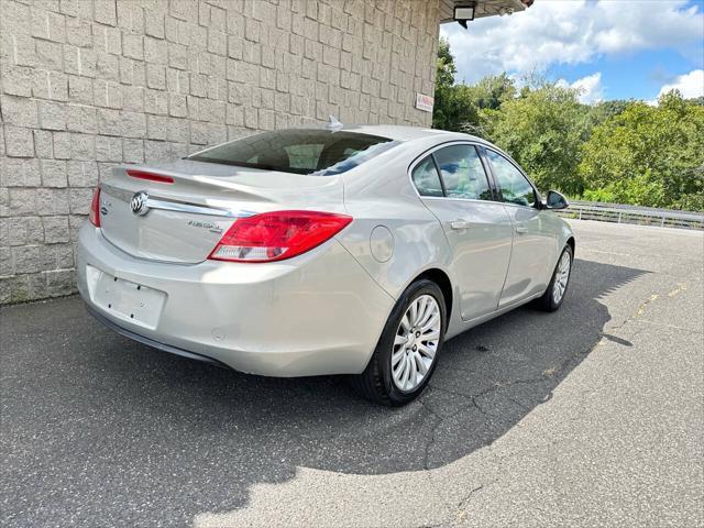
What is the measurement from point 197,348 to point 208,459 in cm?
50

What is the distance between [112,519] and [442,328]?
77.6 inches

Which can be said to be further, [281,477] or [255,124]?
[255,124]

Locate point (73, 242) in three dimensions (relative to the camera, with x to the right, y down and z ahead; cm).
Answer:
(-249, -19, 470)

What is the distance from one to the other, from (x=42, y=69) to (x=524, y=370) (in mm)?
4412

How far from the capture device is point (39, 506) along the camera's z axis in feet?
6.61

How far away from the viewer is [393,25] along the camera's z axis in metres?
8.10

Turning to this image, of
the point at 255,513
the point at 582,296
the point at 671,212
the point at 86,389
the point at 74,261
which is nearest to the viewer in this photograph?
the point at 255,513

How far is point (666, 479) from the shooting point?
2.52m

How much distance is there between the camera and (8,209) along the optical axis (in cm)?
427

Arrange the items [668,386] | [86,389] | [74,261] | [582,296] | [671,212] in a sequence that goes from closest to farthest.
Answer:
1. [86,389]
2. [668,386]
3. [74,261]
4. [582,296]
5. [671,212]

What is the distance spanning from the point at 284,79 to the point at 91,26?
2414 millimetres

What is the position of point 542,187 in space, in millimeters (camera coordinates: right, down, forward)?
(14676, -5879, 40406)

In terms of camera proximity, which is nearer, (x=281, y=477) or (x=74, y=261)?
(x=281, y=477)

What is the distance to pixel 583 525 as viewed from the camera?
2.14 m

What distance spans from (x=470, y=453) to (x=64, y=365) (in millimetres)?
2468

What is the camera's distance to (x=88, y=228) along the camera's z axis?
3.05 meters

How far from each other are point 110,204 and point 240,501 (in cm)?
170

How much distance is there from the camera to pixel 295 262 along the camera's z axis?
229cm

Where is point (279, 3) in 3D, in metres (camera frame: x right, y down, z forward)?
(-0.85, -3.05, 6.16)

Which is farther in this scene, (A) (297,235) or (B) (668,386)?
(B) (668,386)

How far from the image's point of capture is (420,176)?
10.3ft

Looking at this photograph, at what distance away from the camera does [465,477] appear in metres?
2.40
